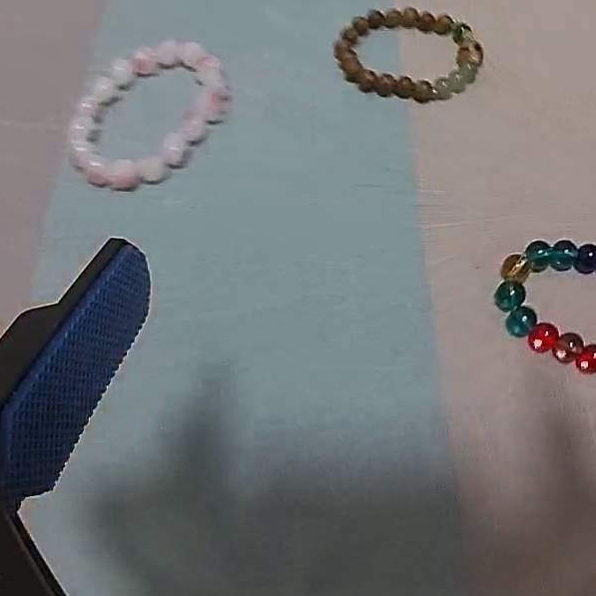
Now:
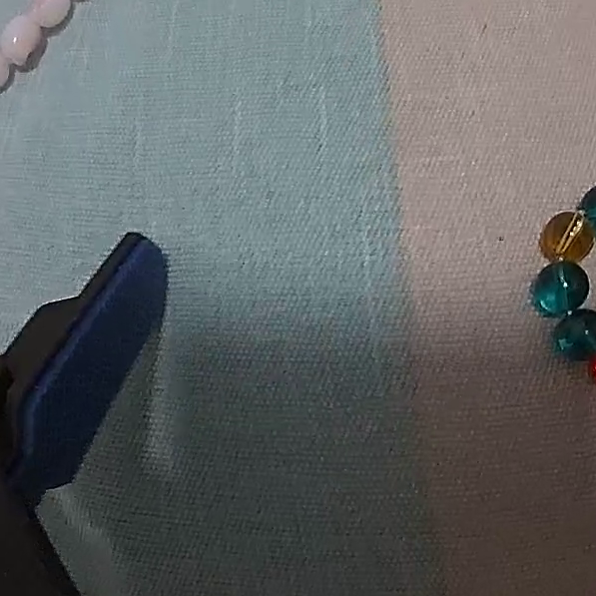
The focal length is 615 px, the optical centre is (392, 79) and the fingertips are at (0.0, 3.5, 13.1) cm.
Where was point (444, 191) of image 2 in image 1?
[448, 241]
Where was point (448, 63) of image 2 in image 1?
[452, 168]
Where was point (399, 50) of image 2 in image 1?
[422, 161]
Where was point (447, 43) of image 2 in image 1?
[450, 156]
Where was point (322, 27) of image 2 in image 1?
[374, 149]
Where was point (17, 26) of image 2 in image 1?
[172, 139]
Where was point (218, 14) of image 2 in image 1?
[307, 138]
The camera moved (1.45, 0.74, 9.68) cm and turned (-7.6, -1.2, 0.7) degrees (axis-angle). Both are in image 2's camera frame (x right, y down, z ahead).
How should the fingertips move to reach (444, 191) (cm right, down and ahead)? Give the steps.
In image 1: (448, 241)
Lens distortion: too large to triangulate
Estimated depth ≈ 11.9 cm
Right of the camera = (x − centre x) × depth ÷ focal length = (444 − 392) × 11.9 ÷ 615 = 1.0 cm
Down from the camera = (y − centre y) × depth ÷ focal length = (191 − 79) × 11.9 ÷ 615 = 2.2 cm
From the fingertips = (right, down, depth) − fingertips = (1.0, 2.2, 11.9) − (0.0, 3.5, 13.1) = (1.0, -1.3, -1.2) cm
Would the fingertips close on that exact spot? maybe
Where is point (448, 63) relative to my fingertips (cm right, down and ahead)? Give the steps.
In image 1: (452, 168)
Lens distortion: too large to triangulate
Estimated depth ≈ 13.5 cm
Right of the camera = (x − centre x) × depth ÷ focal length = (448 − 392) × 13.5 ÷ 615 = 1.2 cm
Down from the camera = (y − centre y) × depth ÷ focal length = (63 − 79) × 13.5 ÷ 615 = -0.4 cm
From the fingertips = (right, down, depth) − fingertips = (1.2, -0.4, 13.5) − (0.0, 3.5, 13.1) = (1.2, -3.9, 0.4) cm
Would the fingertips close on that exact spot? no
